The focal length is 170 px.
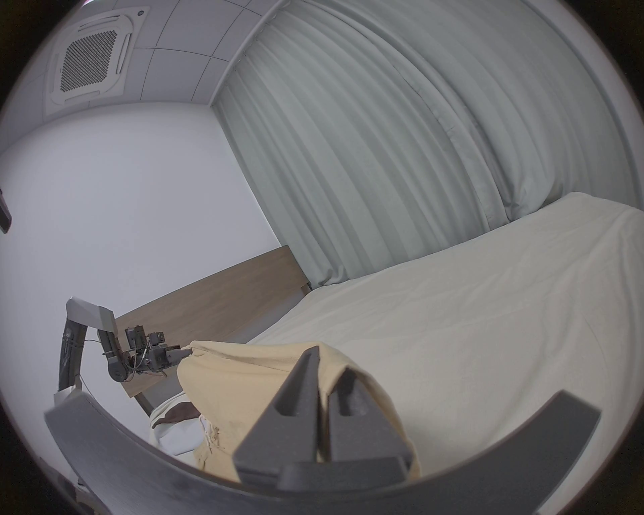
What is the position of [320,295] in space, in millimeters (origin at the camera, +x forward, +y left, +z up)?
(1233, 9, -274)

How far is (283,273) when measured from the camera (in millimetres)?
1417

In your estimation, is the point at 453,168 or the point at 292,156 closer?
the point at 453,168

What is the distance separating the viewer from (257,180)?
4.736 ft

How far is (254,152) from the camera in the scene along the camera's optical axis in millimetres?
1378

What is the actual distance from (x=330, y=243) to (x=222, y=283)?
82.9 cm

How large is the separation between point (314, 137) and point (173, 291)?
137.9 cm

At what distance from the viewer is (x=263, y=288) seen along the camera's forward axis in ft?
4.070

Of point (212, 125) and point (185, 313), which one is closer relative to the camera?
point (185, 313)

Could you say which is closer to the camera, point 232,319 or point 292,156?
point 232,319

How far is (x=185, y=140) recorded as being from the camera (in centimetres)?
118.0

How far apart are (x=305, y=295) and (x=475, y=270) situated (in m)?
1.251

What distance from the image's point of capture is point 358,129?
913 millimetres

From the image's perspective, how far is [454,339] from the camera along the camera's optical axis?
0.997ft

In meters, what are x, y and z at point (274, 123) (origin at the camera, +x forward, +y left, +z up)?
(1.183, 0.384, 1.101)

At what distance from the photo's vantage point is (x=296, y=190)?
131.8cm

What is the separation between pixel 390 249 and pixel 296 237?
0.760m

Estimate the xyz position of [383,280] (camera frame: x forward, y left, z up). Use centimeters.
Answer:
(91.6, -34.0, -12.6)

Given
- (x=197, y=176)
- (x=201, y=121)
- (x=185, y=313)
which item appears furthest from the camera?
(x=201, y=121)

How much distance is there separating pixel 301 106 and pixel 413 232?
120.2 cm

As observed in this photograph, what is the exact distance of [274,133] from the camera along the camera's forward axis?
1.199 meters

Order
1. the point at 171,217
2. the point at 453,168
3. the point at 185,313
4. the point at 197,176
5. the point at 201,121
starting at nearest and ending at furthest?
1. the point at 453,168
2. the point at 185,313
3. the point at 171,217
4. the point at 197,176
5. the point at 201,121

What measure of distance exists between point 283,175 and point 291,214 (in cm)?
33.4
